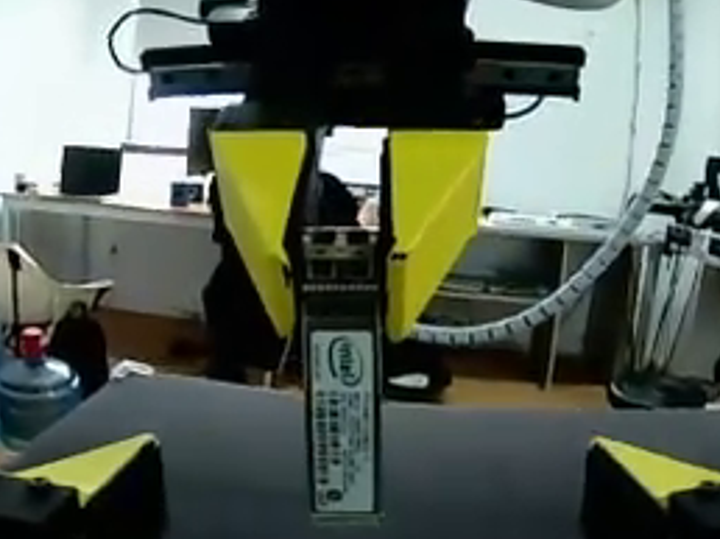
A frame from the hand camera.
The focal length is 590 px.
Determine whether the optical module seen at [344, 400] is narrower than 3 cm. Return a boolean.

True

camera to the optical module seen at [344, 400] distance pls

About 9.9 cm.

